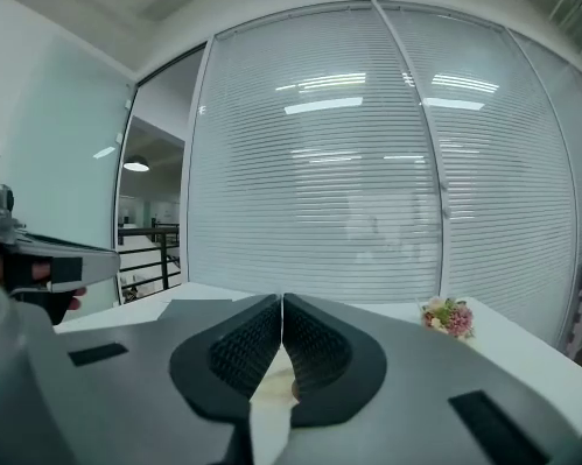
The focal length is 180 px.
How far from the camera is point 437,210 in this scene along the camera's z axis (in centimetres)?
53.2

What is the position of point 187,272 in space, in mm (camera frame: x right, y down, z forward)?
(-513, 209, 796)

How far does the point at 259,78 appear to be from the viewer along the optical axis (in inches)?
26.12

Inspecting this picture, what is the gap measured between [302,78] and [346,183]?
0.533 meters

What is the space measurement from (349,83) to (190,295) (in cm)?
110.0

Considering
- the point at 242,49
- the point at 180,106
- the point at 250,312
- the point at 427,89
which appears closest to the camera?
the point at 250,312

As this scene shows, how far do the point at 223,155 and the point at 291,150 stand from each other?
32.5cm

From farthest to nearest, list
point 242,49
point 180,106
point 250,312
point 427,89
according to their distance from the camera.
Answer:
point 180,106, point 242,49, point 427,89, point 250,312

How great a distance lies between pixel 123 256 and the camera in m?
1.362

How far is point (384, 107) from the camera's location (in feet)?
1.790

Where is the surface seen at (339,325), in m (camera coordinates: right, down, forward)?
(0.022, 0.042, 0.074)

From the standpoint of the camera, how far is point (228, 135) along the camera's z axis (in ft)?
2.350

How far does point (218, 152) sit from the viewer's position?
0.732 meters

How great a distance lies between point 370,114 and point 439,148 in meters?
0.297

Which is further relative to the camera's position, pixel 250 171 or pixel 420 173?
pixel 250 171

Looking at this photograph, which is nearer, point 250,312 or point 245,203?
point 250,312

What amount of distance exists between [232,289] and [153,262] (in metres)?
1.660

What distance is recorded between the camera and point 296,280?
67.5cm

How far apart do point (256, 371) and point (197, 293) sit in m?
0.705

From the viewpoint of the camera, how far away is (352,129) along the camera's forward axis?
1.923ft

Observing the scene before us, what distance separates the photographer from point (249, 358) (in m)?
0.080

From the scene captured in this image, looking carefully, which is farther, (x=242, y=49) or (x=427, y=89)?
(x=242, y=49)

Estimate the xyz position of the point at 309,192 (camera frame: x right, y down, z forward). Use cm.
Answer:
(7.1, -14.9, 64.6)
